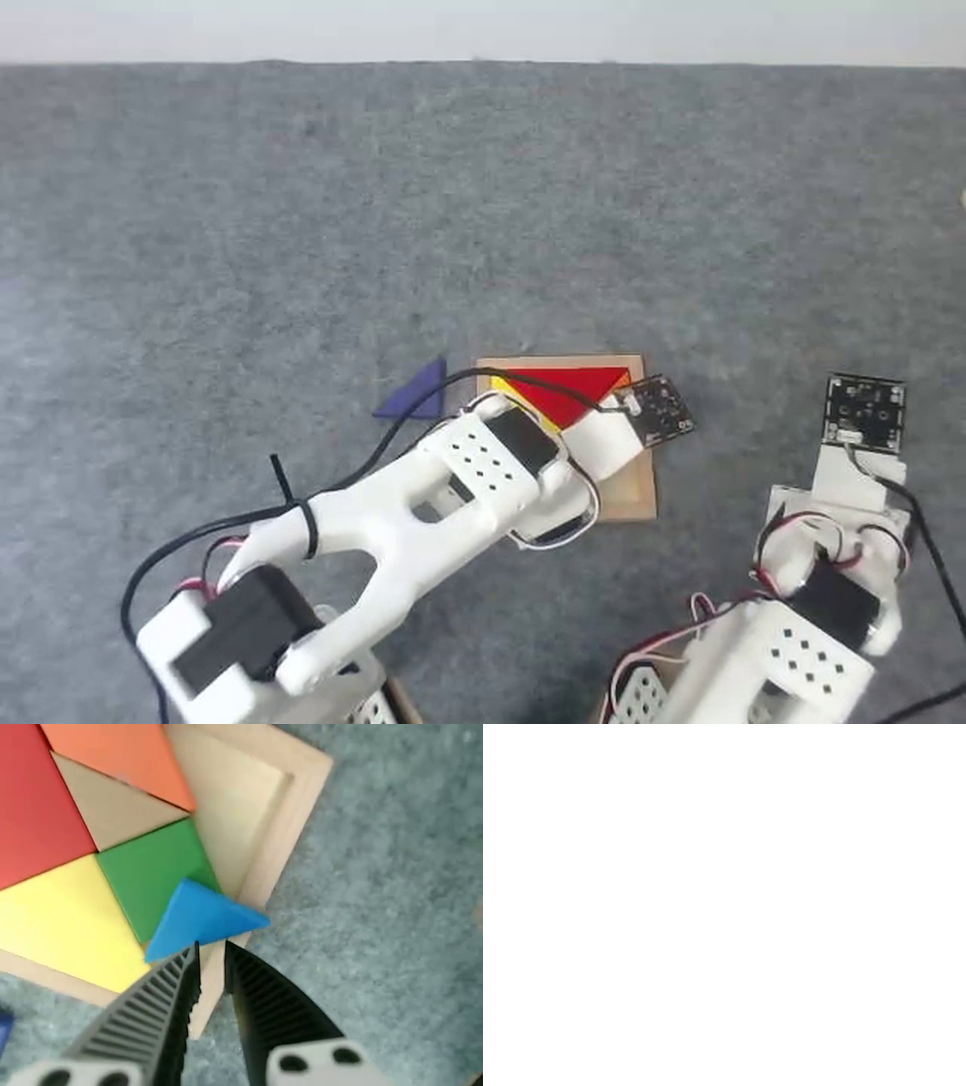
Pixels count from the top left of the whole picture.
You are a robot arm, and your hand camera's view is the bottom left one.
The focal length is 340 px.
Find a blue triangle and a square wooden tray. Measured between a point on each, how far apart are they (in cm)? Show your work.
Blue triangle: at (204, 916), depth ≈ 12.0 cm
Square wooden tray: at (303, 791), depth ≈ 11.2 cm
Offset across the image ≈ 5.3 cm
Depth offset = 12.0 − 11.2 = 0.8 cm
Distance = √(offset across the image² + depth offset²) = √(5.3² + 0.8²) = 5.4 cm
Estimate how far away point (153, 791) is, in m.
0.112
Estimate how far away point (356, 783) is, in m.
0.118
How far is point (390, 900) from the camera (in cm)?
13.2
